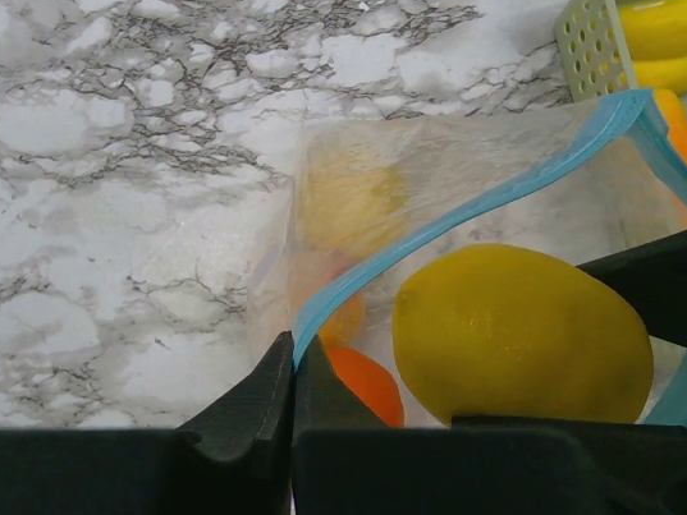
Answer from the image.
(1) The spot at [198, 359] is how far from the spot at [531, 92] in centimeters?
Solution: around 32.7 centimetres
(2) how far is the spot at [85, 413] from the spot at [445, 84] in real life
Report lengths in centimeters.
Solution: around 37.6 centimetres
(3) Give me the range from the camera to the spot at [531, 92]. Report lengths in centimeters.
Solution: around 39.4 centimetres
(4) From this vantage point, how far off is the spot at [149, 245] in centimeters?
Solution: around 38.1 centimetres
(5) What's the range from the camera to the spot at [85, 413] in centimeters?
Solution: around 37.1 centimetres
(6) Find the distance between the spot at [198, 359] and the camera. Report lengths in centimeters.
Solution: around 37.6 centimetres
(7) Find the distance between the spot at [301, 235] and the spot at [45, 385]. Report lengths in centimeters.
Solution: around 23.0 centimetres
